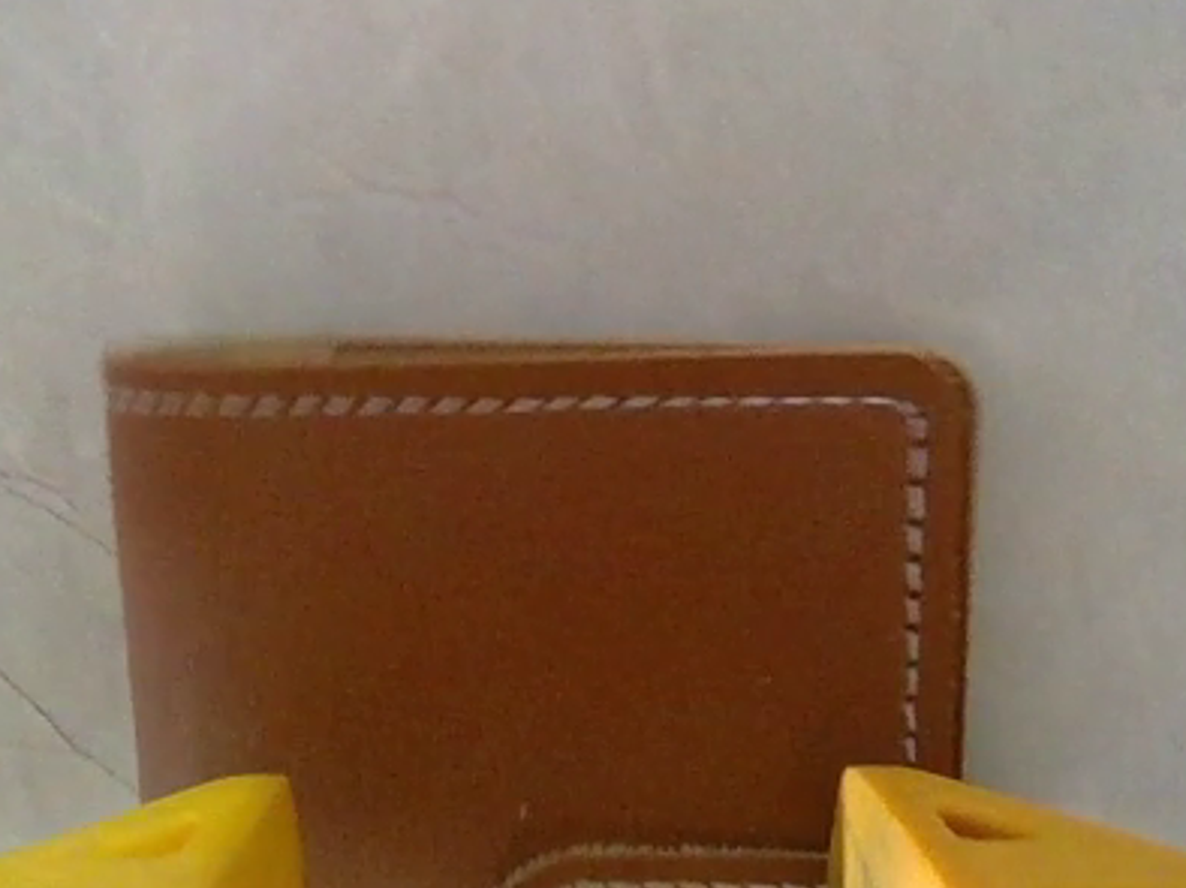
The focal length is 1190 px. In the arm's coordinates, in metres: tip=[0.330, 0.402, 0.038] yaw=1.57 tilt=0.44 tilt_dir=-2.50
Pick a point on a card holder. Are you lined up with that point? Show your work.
Card holder: pixel (528, 630)
Where the gripper would land: (575, 815)
Gap right in the image ≈ -0.003 m
Gap up in the image ≈ 0.015 m
Image right, in the arm's axes = (cos(yaw), sin(yaw)) = (cos(1.57), sin(1.57)) = (0.001, 1.000)
Image up, in the arm's axes = (-sin(yaw), cos(yaw)) = (-1.000, 0.001)
Move = gap right * image right + gap up * image up = -0.003 * (0.001, 1.000) + 0.015 * (-1.000, 0.001) = (-0.015, -0.003) m
Goal = tip + move = (0.330, 0.402) + (-0.015, -0.003) = (0.315, 0.399) m
Distance to move = sqrt((-0.015)^2 + (-0.003)^2) = 0.015 m
Lined up (within 0.02 m)? 0.015 < 0.02, so yes
